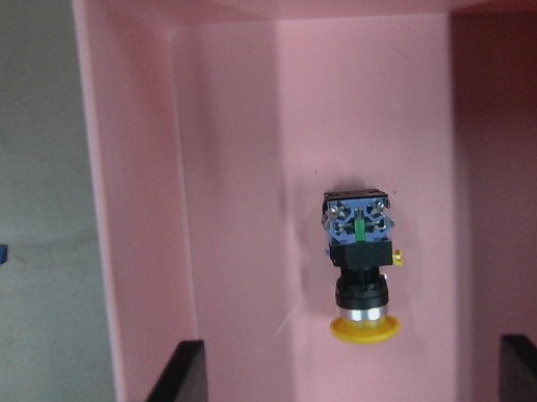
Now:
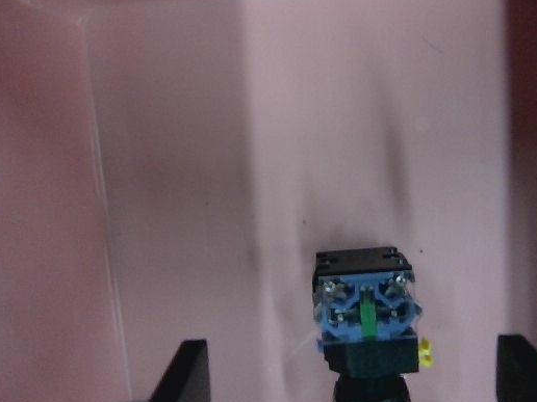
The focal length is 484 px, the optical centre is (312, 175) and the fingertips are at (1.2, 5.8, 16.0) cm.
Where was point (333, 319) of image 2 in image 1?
[337, 229]
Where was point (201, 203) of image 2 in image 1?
[246, 159]
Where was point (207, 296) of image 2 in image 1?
[249, 225]
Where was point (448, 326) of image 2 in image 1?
[413, 244]
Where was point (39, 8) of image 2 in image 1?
[148, 28]
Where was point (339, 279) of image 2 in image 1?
[341, 203]
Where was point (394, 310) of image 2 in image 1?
[376, 224]
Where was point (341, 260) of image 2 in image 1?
[341, 193]
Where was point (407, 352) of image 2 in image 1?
[385, 251]
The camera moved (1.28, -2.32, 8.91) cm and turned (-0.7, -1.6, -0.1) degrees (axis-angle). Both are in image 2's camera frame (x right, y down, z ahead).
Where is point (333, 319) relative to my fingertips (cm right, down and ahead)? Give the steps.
Match in image 1: (337, 229)
Lens distortion: small
Corrected for the turn = (337, 229) rotated by (0.7, 1.6, 0.1) degrees = (350, 223)
Parallax in y = 223 - 319 = -96 px
Pixels from centre = 223 - 175 = 48 px
Depth = (focal length * move down - pixels from centre * move ahead) / parallax = (484 * (-2.32) - 48 * 8.91) / (-96) = (-1122.88 - 427.68) / (-96) = -1550.56 / (-96) = 16.2 cm
Right of the camera = (x - centre x) * depth / focal length = (333 - 312) * 16.2 / 484 = 0.7 cm
Down from the camera = (y - centre y) * depth / focal length = (319 - 175) * 16.2 / 484 = 4.8 cm
Offset = (right, down, depth) - fingertips = (0.7, 4.8, 16.2) - (1.2, 5.8, 16.0) = (-0.5, -1.0, 0.2) cm
Would closing now pinch that exact spot? yes
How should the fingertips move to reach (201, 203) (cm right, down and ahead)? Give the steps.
Match in image 1: (246, 159)
Lens distortion: small
Corrected for the turn = (246, 159) rotated by (0.7, 1.6, 0.1) degrees = (260, 153)
Parallax in x = 260 - 201 = 59 px
Pixels from centre = 260 - 312 = -52 px
Depth = (focal length * move right - pixels from centre * move ahead) / parallax = (484 * 1.28 - (-52) * 8.91) / 59 = (619.52 - (-463.32)) / 59 = 1082.84 / 59 = 18.4 cm
Right of the camera = (x - centre x) * depth / focal length = (201 - 312) * 18.4 / 484 = -4.2 cm
Down from the camera = (y - centre y) * depth / focal length = (203 - 175) * 18.4 / 484 = 1.1 cm
Offset = (right, down, depth) - fingertips = (-4.2, 1.1, 18.4) - (1.2, 5.8, 16.0) = (-5.4, -4.7, 2.4) cm
Would closing now pinch that exact spot? no
